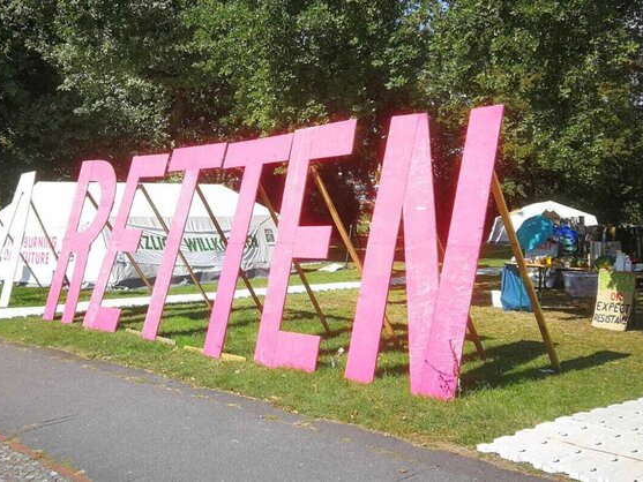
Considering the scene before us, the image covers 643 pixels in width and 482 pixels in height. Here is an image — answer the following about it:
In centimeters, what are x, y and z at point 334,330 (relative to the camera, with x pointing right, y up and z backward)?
(18, -130, -1023)

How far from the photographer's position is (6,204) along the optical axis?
26727 mm

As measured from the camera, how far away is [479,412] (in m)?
5.78

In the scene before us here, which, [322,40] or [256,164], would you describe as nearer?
[256,164]

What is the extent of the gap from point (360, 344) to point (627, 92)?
1356cm

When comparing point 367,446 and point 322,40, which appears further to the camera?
point 322,40

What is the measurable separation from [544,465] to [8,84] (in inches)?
949

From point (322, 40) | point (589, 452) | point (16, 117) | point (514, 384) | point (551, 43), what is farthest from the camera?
point (16, 117)

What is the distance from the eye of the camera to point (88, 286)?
56.9 feet

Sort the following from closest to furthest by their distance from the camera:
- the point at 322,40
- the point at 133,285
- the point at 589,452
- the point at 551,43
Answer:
the point at 589,452 < the point at 551,43 < the point at 322,40 < the point at 133,285

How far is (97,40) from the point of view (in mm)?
21344

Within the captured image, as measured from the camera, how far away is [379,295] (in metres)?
6.95

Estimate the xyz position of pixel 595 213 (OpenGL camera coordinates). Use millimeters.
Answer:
(17146, 1707, -45691)

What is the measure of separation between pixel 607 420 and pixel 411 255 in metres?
2.17

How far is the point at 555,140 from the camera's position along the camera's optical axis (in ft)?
39.1

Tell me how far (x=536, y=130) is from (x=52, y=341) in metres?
8.18

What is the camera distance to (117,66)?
21484 mm

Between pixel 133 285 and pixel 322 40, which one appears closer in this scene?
pixel 322 40

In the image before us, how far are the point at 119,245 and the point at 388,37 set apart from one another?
22.6ft

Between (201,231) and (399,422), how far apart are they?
1462 centimetres

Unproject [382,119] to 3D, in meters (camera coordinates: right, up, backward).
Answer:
(1.89, 3.81, -22.16)

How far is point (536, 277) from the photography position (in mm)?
15611

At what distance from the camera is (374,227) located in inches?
283
